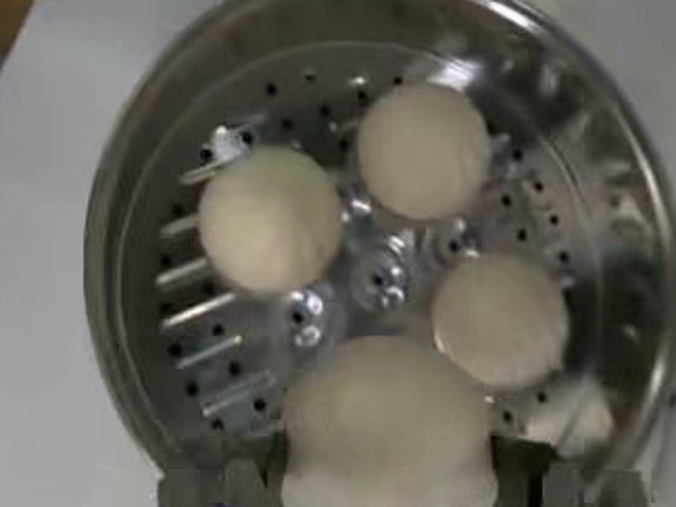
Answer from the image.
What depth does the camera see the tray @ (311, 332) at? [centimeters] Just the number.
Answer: 37.4
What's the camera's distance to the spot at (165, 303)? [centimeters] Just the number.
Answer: 36.5
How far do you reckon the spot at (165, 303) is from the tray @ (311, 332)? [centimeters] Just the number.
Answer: 7.9
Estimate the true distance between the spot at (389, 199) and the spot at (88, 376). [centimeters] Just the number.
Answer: 26.4
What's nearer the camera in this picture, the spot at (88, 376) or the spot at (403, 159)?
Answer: spot at (403, 159)
